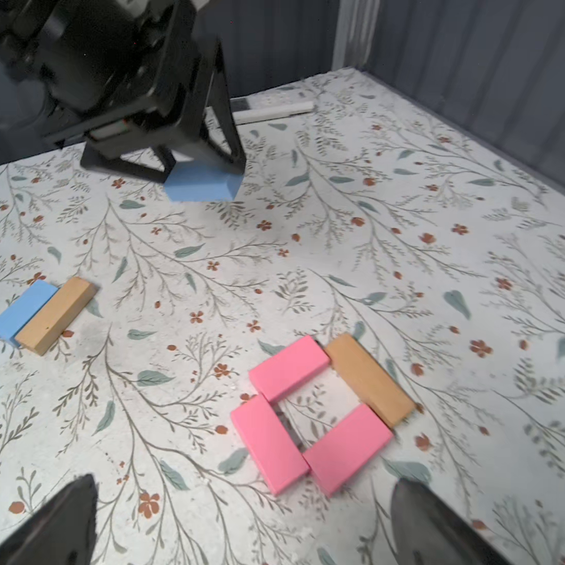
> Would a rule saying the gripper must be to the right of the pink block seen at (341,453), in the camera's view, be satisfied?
no
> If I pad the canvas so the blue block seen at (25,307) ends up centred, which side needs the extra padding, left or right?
left
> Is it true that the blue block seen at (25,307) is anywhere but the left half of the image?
no
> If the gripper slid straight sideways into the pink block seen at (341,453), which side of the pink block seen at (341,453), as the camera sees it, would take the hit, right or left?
left
